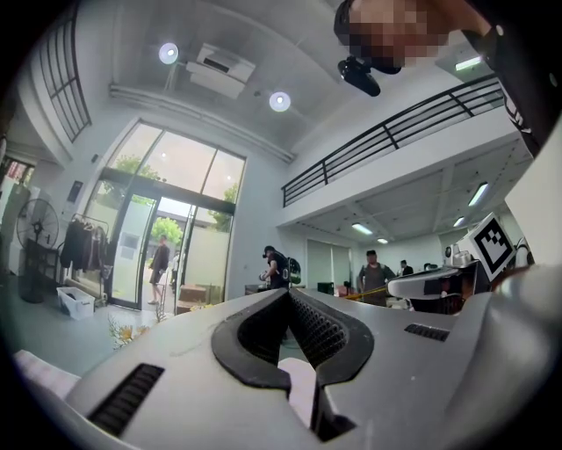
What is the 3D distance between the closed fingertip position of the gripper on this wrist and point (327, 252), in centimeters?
519.9

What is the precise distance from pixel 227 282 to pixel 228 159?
3234 mm

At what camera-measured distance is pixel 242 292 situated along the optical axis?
2.624 metres

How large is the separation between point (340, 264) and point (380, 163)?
14.461ft

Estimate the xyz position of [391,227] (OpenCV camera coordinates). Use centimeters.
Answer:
(374.6, 10.3, 391.6)

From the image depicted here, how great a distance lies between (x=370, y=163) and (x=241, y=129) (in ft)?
10.751

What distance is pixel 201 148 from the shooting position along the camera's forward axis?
2973 millimetres

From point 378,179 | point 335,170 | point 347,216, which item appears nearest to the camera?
point 378,179

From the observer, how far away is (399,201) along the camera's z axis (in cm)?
253.4

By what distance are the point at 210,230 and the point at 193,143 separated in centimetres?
243.1

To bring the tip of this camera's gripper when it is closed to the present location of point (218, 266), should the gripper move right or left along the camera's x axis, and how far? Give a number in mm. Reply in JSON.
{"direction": "left", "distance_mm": 1446}

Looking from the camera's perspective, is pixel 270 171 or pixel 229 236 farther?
pixel 270 171

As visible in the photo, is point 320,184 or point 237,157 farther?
point 237,157

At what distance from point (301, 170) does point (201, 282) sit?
355.1cm

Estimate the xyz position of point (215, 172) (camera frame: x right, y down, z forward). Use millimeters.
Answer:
(-1777, -1343, 3112)

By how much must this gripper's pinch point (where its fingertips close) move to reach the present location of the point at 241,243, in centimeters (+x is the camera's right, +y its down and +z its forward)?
(-98.0, 37.3, 280.8)

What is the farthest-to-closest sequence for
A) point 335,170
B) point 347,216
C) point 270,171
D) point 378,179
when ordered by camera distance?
1. point 270,171
2. point 347,216
3. point 335,170
4. point 378,179

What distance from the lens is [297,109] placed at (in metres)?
3.077

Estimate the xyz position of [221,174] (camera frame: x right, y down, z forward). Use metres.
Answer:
(-1.643, -1.318, 3.208)

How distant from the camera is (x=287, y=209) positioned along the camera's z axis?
3.201m

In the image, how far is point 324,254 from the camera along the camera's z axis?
189.57 inches

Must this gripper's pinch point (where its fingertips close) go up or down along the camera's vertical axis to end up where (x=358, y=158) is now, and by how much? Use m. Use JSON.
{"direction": "up", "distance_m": 1.309}

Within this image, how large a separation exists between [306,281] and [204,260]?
291.8cm

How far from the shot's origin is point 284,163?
4486mm

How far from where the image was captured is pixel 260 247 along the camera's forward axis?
318.8cm

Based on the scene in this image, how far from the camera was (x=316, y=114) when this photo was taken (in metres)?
3.105

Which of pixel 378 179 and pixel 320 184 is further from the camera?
pixel 320 184
